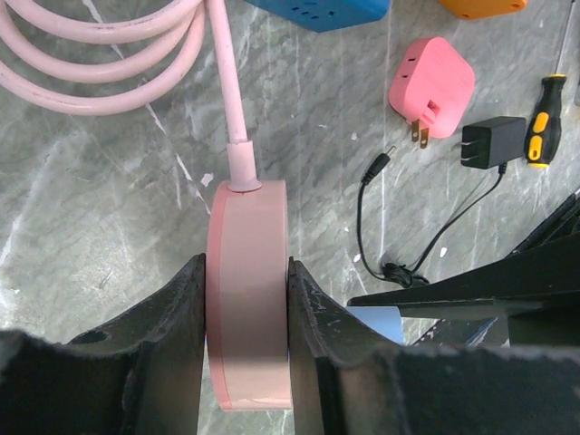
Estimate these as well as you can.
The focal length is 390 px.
Q1. How far back from the lens is the spot at x=456, y=290 in m?
A1. 0.157 m

Q2. What's the distance between the spot at x=533, y=356 and the spot at x=337, y=82 in m?
A2. 0.245 m

Q3. What's the distance to the spot at x=533, y=356 from the camera position in m?
A3. 0.035 m

Q4. Has the spot at x=333, y=260 got more than 0.21 m of space between it and the camera?
A4. yep

Q5. How big is the depth gap between the spot at x=337, y=82 and the spot at x=245, y=317 in m?
A5. 0.129 m

Q6. How much distance lies between the spot at x=546, y=208 and the spot at x=41, y=149, point to point in m?
A6. 0.491 m

Q7. For this image, determine the depth of the spot at x=41, y=149. Use m.
A7. 0.178 m

